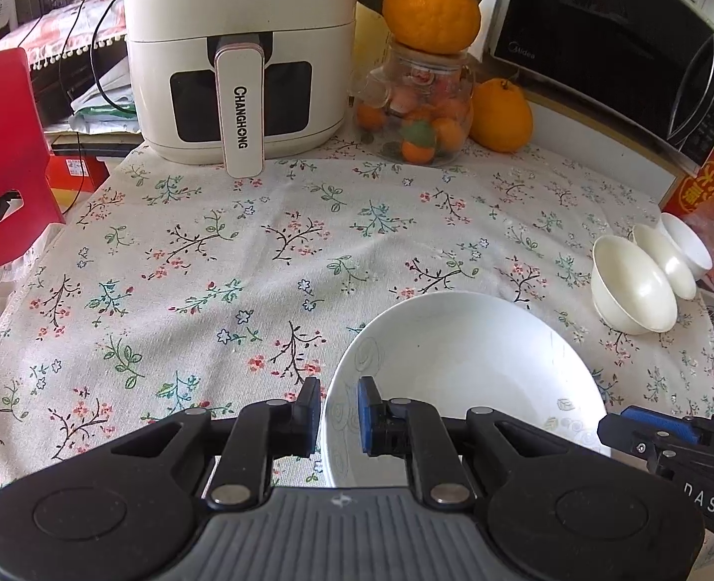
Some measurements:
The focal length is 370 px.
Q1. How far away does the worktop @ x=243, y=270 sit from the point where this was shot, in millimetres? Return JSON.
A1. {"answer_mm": 275}

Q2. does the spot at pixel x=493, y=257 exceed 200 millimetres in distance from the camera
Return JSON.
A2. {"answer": true}

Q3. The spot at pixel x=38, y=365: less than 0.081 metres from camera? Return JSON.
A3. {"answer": false}

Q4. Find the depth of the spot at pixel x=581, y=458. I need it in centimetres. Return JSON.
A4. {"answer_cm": 6.4}

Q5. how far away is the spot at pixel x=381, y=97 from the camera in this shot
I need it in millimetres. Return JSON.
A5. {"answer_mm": 348}

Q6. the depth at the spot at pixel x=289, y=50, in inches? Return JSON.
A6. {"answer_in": 10.8}

